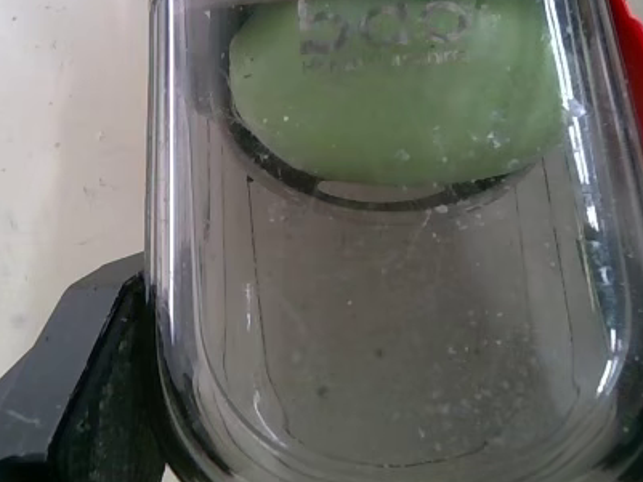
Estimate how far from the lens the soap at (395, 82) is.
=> About 7.5 cm
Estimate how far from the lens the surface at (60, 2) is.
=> About 17.7 cm
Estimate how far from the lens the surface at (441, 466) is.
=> About 7.1 cm
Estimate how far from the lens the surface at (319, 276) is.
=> About 7.4 cm
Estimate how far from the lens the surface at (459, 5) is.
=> About 7.4 cm
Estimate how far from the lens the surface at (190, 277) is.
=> About 7.4 cm
